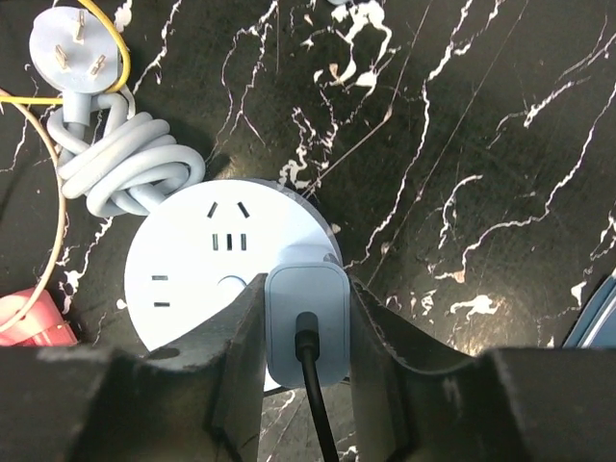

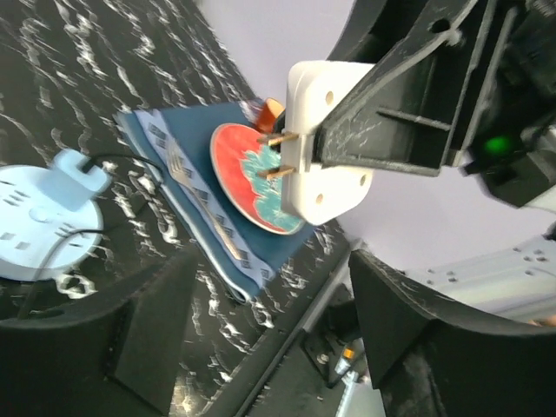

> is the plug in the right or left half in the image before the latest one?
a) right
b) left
b) left
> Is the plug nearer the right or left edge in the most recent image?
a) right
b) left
b) left
